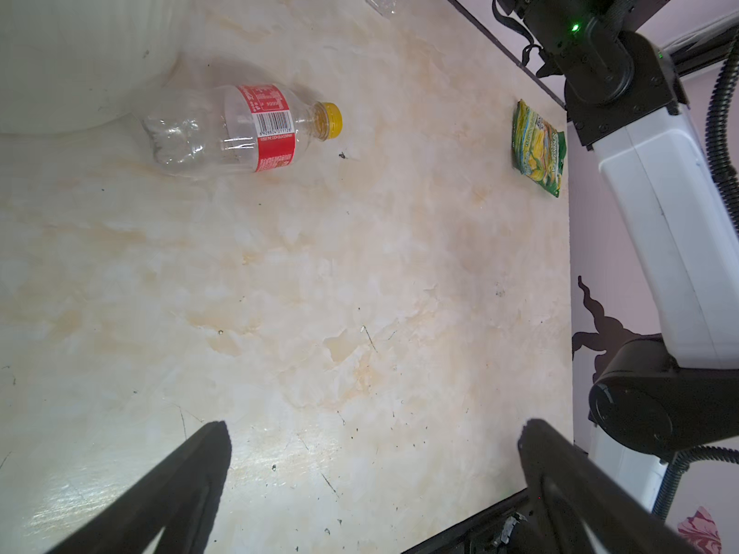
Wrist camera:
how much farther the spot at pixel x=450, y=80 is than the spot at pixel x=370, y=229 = 0.09 metres
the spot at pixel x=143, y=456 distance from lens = 0.23 metres
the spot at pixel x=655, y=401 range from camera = 0.24 metres
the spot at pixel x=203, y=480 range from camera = 0.09 metres
